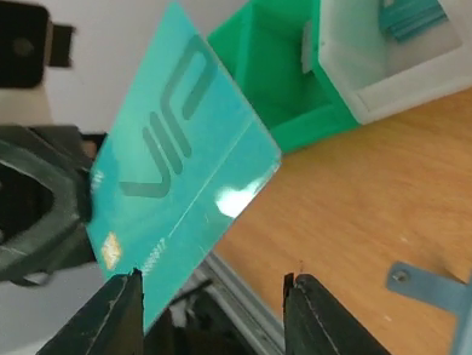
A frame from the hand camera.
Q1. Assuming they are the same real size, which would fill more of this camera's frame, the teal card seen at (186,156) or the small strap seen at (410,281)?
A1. the teal card

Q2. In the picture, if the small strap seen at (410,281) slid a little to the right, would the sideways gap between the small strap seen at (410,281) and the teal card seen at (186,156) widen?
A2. yes

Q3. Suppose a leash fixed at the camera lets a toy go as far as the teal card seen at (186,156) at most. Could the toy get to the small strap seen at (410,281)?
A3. no

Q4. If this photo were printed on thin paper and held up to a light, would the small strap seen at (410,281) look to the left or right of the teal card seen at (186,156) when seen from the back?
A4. left

